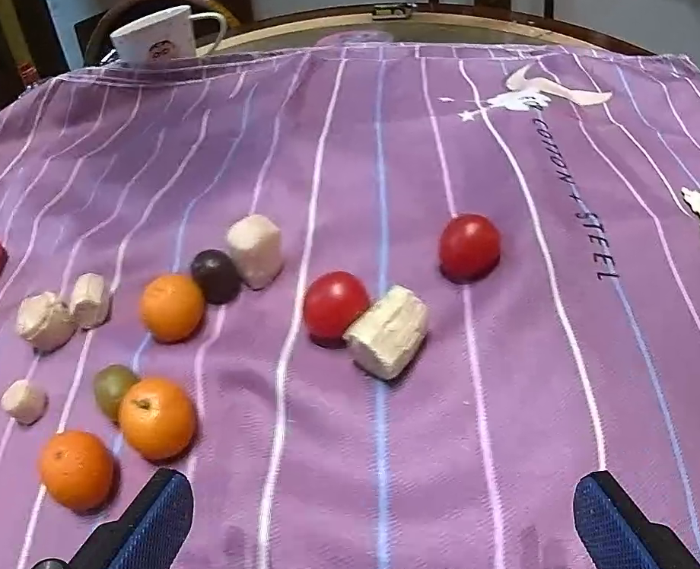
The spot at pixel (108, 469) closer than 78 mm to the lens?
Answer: no
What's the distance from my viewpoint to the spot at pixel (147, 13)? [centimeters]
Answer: roughly 147.5 cm
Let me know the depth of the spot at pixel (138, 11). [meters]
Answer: roughly 1.464 m
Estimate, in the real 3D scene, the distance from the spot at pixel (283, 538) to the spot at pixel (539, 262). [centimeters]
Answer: roughly 18.2 cm
